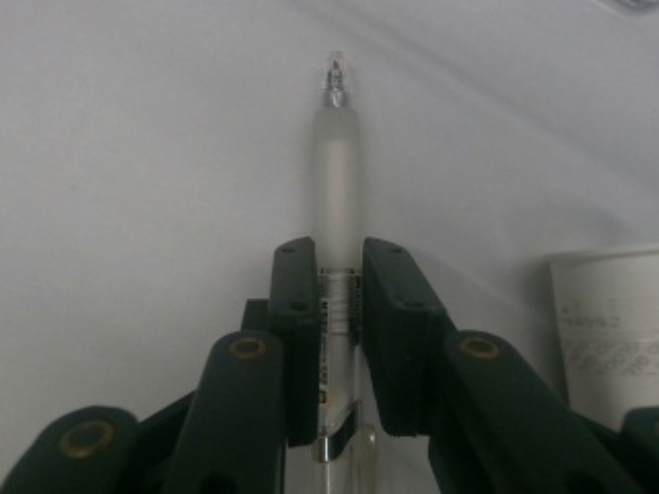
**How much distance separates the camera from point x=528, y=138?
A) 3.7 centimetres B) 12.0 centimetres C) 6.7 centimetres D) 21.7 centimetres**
B

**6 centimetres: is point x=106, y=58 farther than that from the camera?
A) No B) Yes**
B

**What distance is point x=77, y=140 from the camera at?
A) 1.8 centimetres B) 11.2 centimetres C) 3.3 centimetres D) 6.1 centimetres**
B

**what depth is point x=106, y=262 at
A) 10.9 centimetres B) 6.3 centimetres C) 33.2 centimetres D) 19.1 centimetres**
A

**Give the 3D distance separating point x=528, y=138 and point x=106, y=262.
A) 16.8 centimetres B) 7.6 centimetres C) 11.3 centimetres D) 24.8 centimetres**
C

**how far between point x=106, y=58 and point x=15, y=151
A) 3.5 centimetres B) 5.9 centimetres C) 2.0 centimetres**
A

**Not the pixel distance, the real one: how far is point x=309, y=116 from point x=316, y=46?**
2.0 centimetres

